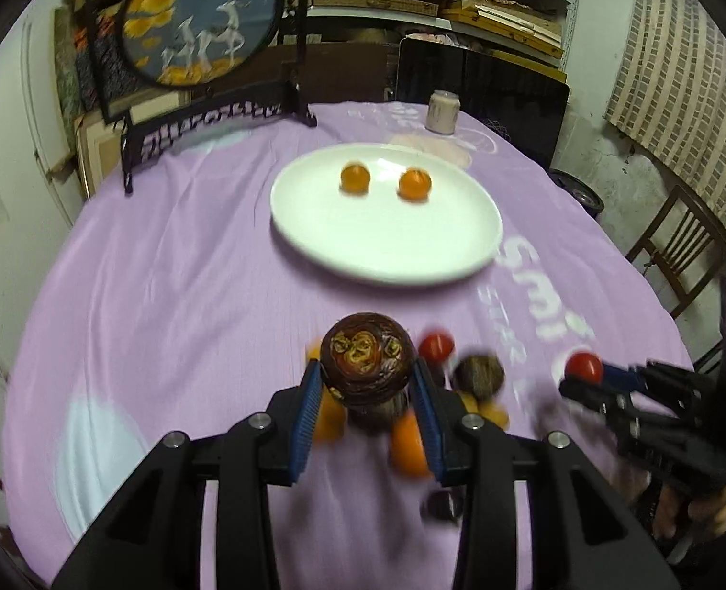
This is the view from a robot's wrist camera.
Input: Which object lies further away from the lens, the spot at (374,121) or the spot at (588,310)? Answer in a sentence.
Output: Seen from the camera, of the spot at (374,121) and the spot at (588,310) the further one is the spot at (374,121).
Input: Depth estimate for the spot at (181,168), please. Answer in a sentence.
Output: From where the picture was taken, the spot at (181,168) is about 0.387 m away.
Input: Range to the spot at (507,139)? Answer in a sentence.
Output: The distance from the camera to the spot at (507,139) is 1.194 m.
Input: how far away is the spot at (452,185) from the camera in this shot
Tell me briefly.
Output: The spot at (452,185) is at a depth of 0.357 m.
